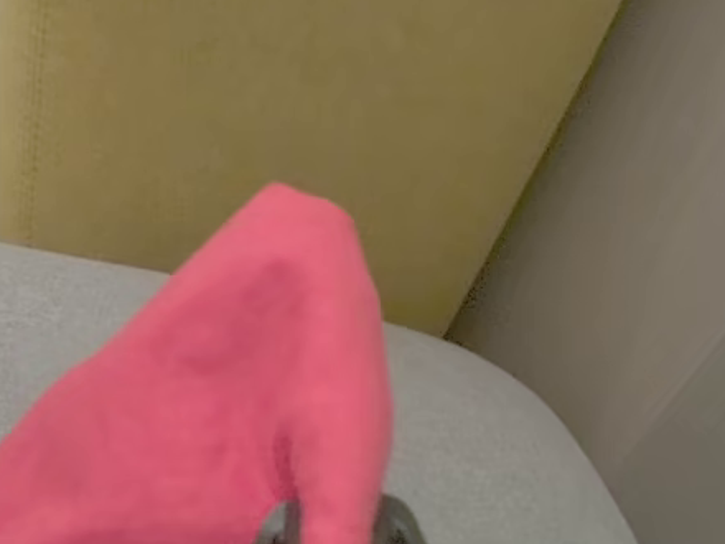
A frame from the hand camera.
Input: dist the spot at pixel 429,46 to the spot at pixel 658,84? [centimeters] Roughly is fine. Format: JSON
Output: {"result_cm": 12}
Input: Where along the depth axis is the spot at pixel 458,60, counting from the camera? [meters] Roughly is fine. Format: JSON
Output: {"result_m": 0.45}
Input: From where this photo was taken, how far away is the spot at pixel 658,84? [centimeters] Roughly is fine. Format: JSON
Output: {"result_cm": 46}
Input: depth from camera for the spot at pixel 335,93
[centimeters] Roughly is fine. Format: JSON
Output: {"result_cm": 44}
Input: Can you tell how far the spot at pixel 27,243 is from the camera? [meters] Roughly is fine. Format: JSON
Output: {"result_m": 0.48}
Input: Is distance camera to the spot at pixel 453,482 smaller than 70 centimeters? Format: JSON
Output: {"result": true}
